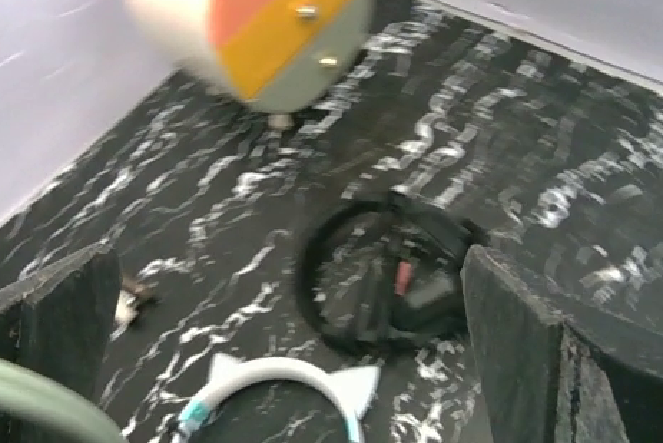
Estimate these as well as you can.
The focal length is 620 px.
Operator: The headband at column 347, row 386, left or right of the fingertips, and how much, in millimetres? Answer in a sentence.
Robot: Laterally, the headband at column 347, row 386 lies away from the gripper tips by 34 millimetres to the right.
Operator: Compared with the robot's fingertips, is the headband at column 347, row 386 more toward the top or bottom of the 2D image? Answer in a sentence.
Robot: The headband at column 347, row 386 is nearer the bottom of the 2D image than the robot's fingertips.
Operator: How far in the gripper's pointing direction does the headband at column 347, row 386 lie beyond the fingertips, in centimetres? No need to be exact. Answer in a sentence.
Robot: Counting only the direction the gripper points, the headband at column 347, row 386 is ahead of the jaw tips by 14 centimetres.
